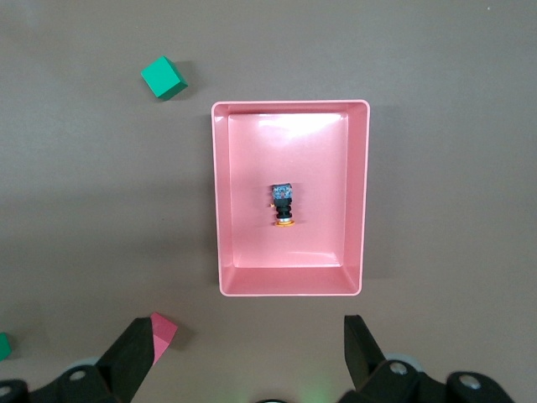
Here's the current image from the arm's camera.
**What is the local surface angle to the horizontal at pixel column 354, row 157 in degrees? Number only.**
86

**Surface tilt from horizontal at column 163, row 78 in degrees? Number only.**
1

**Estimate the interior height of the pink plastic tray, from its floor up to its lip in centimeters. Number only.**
9.2

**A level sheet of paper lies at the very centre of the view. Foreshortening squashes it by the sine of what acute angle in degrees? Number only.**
78

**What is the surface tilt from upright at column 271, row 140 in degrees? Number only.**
89

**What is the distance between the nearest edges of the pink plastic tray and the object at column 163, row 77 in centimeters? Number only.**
7.0

